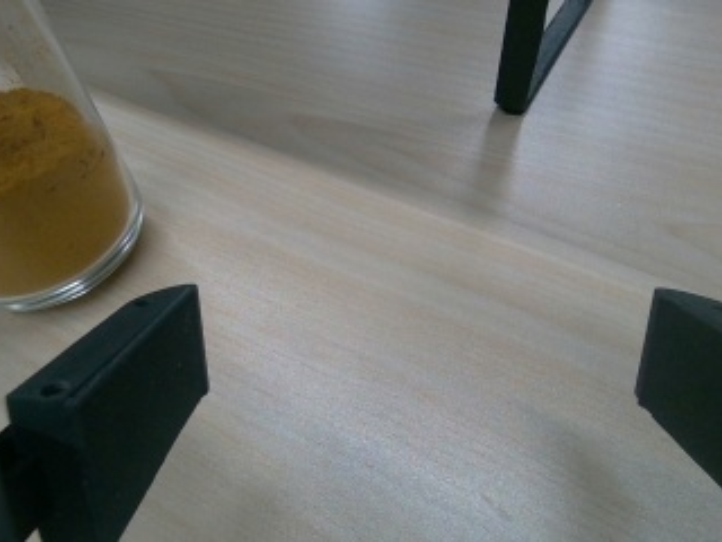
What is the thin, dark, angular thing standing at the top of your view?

Part of a black frame or stand

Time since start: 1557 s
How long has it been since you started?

1557 seconds

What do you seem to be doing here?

Possibly reaching for something on the table

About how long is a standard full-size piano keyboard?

About 1.2 metres

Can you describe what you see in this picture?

A light wood-grain surface lies between two dark gripper fingers, with a glass container of orange-brown powder at the left and part of a thin black frame at the top.

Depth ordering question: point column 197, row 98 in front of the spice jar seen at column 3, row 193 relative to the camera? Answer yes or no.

no

